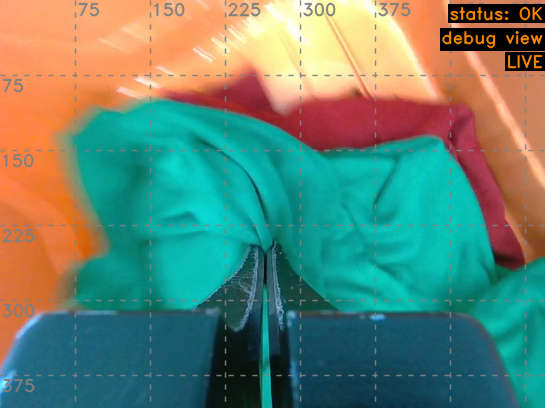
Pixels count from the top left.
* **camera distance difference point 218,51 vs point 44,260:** 5.5cm
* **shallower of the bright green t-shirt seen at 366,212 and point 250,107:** the bright green t-shirt seen at 366,212
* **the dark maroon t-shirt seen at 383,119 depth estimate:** 19.6cm
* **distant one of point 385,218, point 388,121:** point 388,121
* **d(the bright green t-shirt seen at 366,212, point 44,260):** 16.4cm
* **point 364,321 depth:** 3.4cm
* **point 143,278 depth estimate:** 16.3cm
